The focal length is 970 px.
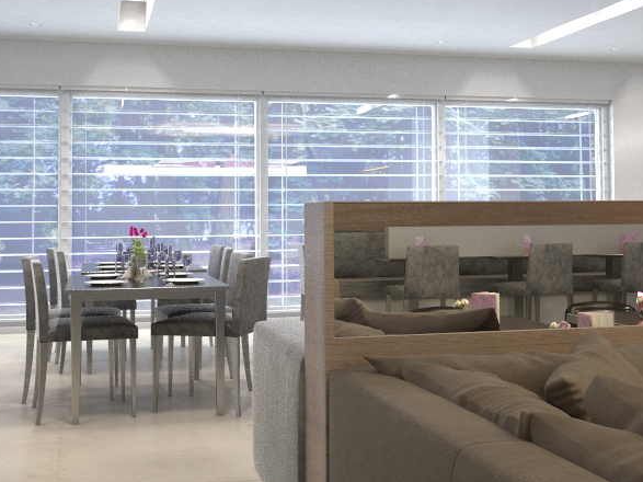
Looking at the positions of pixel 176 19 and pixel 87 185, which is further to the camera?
pixel 87 185

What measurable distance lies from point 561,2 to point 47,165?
4576 millimetres

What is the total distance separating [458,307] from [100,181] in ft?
22.0

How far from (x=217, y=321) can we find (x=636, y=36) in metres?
5.16

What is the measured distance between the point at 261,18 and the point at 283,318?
112 inches

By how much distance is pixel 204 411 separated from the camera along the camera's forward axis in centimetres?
494

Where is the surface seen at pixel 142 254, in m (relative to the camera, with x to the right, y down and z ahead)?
(-0.96, 0.07, 5.27)

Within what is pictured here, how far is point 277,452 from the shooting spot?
280 cm

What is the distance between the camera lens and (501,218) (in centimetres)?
240

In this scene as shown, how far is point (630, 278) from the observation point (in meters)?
2.49

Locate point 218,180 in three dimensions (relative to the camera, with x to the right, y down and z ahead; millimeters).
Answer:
(-940, -558, 8871)

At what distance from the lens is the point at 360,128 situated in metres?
9.17

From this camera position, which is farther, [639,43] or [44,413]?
[639,43]

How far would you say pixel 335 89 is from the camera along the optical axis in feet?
29.3

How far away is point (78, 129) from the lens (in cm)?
857

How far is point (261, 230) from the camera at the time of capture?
8.90m

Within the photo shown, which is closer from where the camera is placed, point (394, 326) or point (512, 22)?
point (394, 326)

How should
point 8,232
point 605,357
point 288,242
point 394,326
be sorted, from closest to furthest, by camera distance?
point 605,357 → point 394,326 → point 8,232 → point 288,242

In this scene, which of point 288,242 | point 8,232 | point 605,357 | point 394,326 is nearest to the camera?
point 605,357

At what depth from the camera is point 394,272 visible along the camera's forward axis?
2338 mm

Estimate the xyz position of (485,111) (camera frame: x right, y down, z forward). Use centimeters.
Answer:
(162, -128, 946)

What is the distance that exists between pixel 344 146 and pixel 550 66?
7.31 ft

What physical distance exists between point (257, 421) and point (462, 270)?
105 cm
